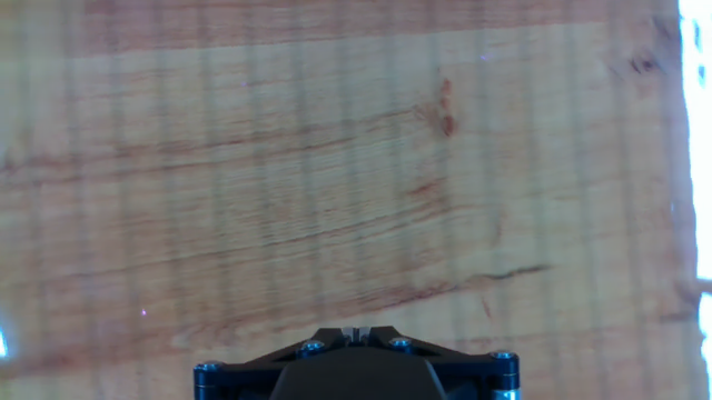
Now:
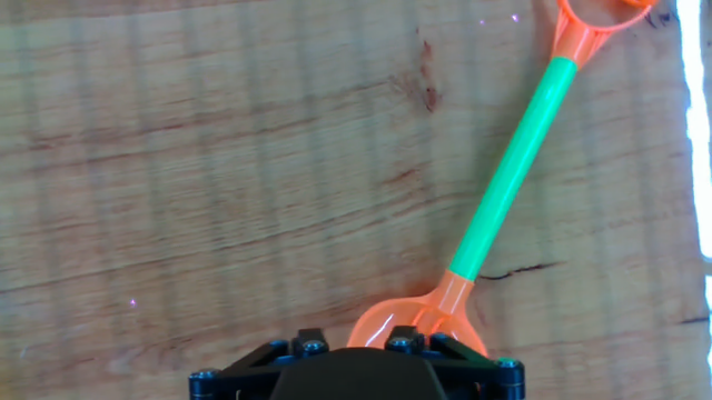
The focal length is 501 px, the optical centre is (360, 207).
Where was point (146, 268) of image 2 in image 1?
[206, 258]
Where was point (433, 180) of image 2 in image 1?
[448, 193]
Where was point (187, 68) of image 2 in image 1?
[248, 94]
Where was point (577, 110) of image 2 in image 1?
[571, 138]
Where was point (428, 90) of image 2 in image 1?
[446, 118]
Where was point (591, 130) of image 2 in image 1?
[582, 155]
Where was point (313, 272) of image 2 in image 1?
[345, 267]
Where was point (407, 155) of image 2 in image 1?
[427, 171]
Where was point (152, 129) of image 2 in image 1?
[217, 143]
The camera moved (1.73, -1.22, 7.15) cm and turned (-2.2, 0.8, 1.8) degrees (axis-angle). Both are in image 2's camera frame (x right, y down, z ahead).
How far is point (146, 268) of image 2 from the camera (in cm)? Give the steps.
Match in image 1: (206, 258)
Lens distortion: small
Corrected for the turn = (206, 258) rotated by (2.2, -0.8, -1.8) degrees = (200, 244)
Shift in x = 200 − 146 = 54 px
Pixels from centre = 200 − 360 = -160 px
Depth = (focal length × move right − pixels from centre × move ahead) ÷ shift = (501 × 1.73 − (-160) × 7.15) ÷ 54 = (866.73 − (-1144)) ÷ 54 = 2010.73 ÷ 54 = 37.2 cm
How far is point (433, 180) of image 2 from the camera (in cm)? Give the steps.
Match in image 1: (448, 193)
Lens distortion: small
Corrected for the turn = (448, 193) rotated by (2.2, -0.8, -1.8) degrees = (440, 171)
Shift in y = 171 − 180 = -9 px, too small to triangulate
Depth by eye ≈ 37.1 cm
